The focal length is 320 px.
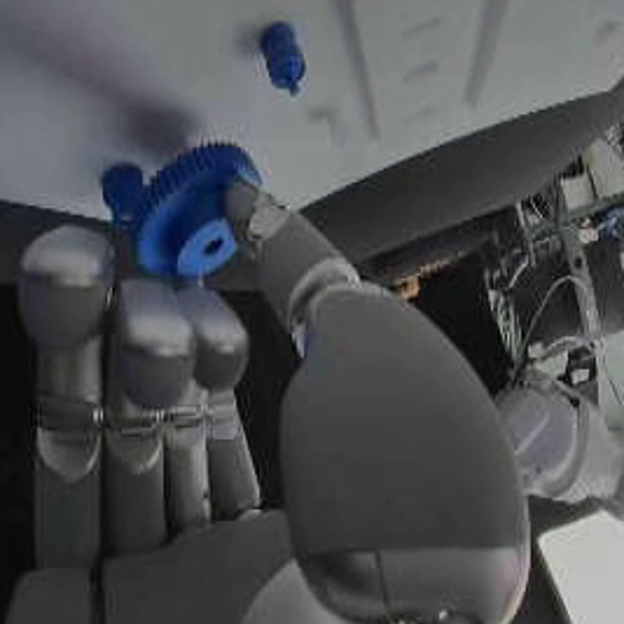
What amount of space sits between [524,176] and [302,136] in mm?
396

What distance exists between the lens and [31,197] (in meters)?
0.11

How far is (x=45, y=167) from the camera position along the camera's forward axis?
0.10 meters

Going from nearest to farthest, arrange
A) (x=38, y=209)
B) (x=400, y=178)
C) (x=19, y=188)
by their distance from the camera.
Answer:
(x=19, y=188), (x=38, y=209), (x=400, y=178)

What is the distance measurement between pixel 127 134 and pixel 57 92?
1.49 inches

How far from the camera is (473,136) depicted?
23.2 cm

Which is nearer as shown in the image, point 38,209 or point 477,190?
point 38,209

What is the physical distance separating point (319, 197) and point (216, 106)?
15.2 cm

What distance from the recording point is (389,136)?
196 mm

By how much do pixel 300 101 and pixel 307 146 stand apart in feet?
0.14

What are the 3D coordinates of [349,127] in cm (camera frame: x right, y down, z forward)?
(2.4, -8.7, 17.5)

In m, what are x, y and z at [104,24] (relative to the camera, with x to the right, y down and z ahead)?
(-0.058, -0.070, 0.065)

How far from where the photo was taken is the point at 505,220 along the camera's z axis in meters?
1.17

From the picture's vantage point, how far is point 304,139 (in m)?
0.17

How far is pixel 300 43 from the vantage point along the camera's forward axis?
0.11 meters

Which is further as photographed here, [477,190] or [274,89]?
[477,190]

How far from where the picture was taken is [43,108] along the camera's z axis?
0.249 ft
